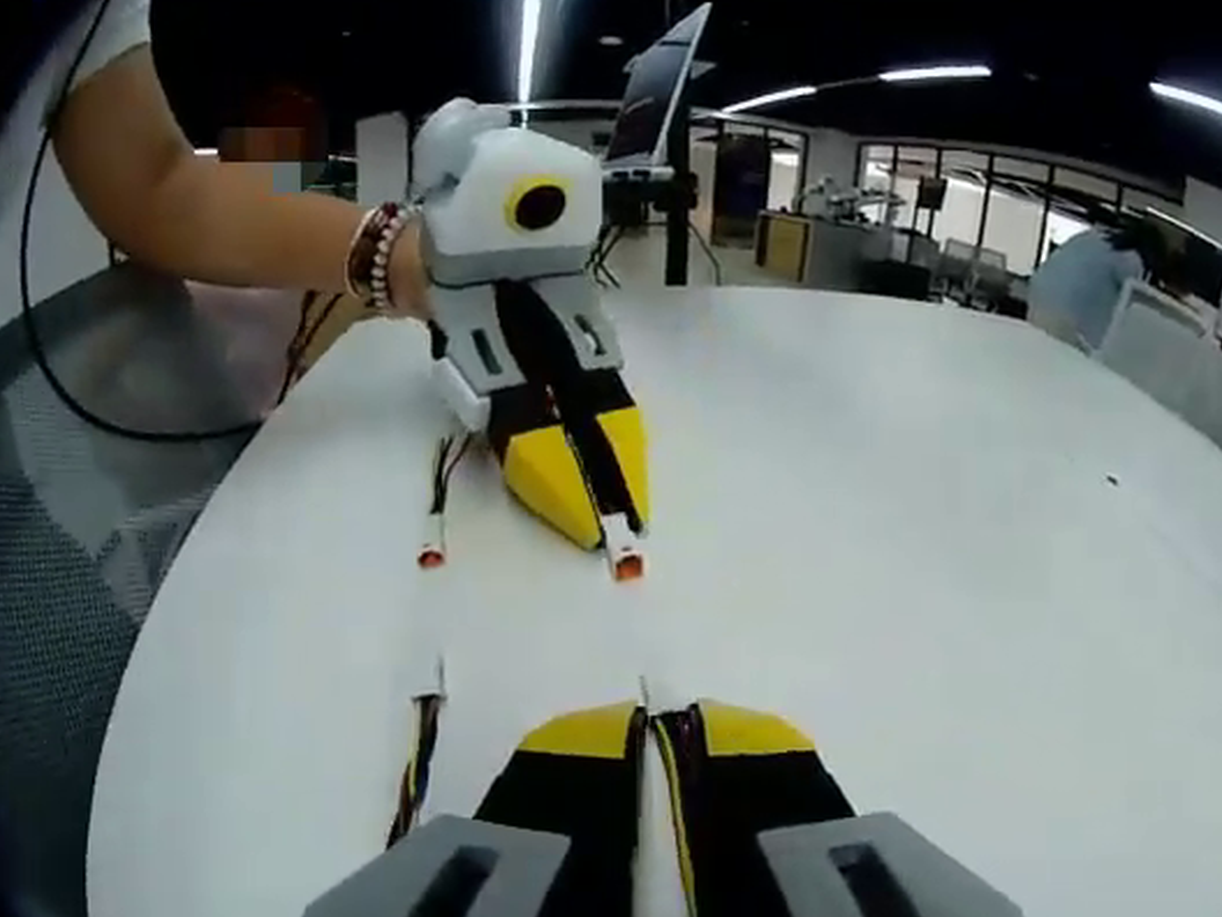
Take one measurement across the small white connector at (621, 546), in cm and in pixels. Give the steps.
Physical span ~ 2.6 cm
Edge pixels: (612, 514), (631, 579)
Span in pixels = sqrt((631 - 612)**2 + (579 - 514)**2) = 68 px
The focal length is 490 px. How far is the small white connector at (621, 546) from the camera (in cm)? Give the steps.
Depth = focal length * physical span / span in pixels = 490 * 2.6 / 68 = 18.7 cm
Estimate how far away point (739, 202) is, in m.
5.09
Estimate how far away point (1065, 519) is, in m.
0.21
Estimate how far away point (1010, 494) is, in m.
0.23
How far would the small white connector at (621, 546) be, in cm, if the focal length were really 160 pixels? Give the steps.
Depth = focal length * physical span / span in pixels = 160 * 2.6 / 68 = 6.1 cm
